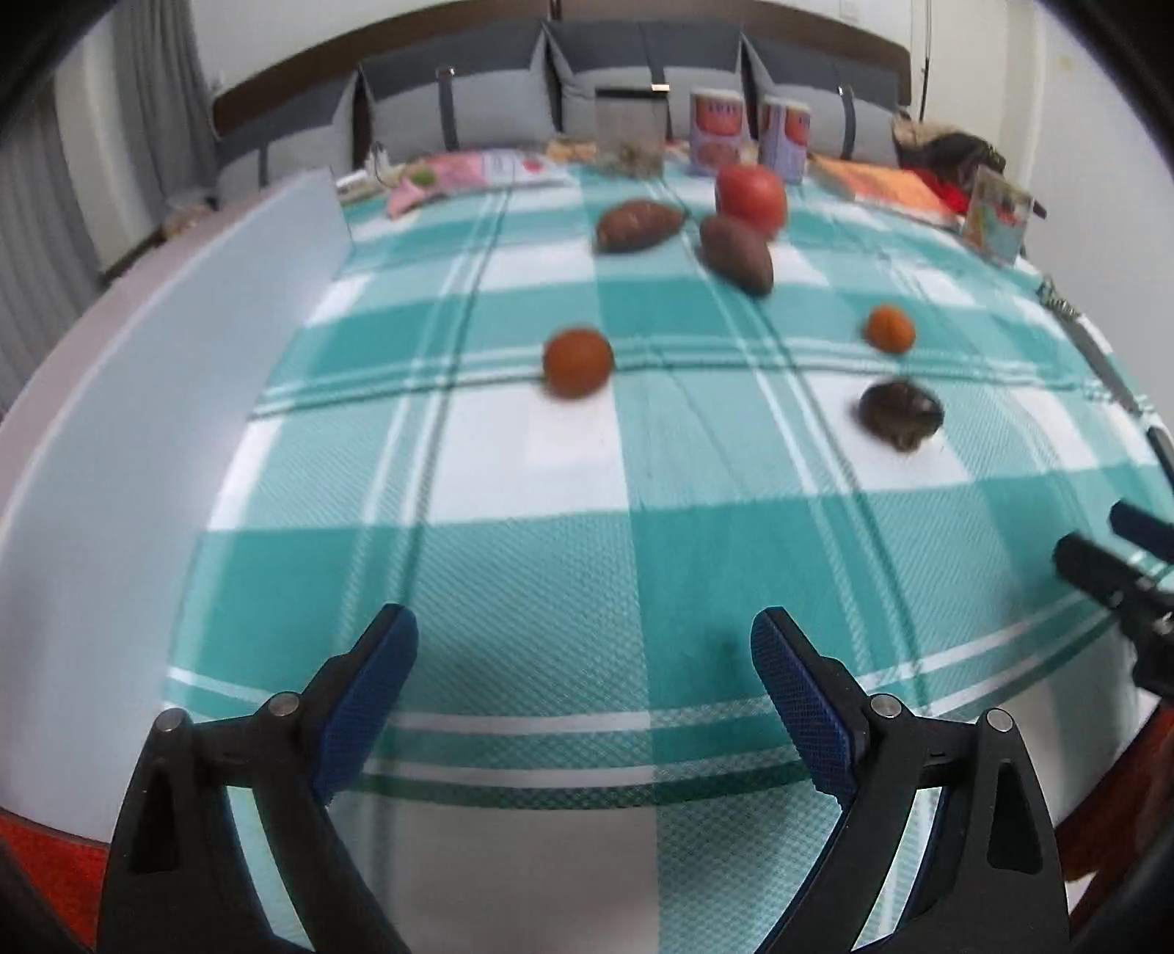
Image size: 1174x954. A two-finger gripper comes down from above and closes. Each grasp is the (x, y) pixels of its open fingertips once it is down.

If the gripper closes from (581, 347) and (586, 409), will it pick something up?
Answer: Yes

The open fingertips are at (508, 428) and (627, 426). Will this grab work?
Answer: No

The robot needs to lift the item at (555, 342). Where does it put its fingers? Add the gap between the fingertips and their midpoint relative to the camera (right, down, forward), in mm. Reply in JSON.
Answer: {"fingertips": [[528, 373], [632, 376]], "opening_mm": 48, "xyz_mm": [-1, -51, 202]}

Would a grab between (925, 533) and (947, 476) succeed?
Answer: No

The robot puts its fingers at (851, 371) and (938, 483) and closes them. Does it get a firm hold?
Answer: Yes

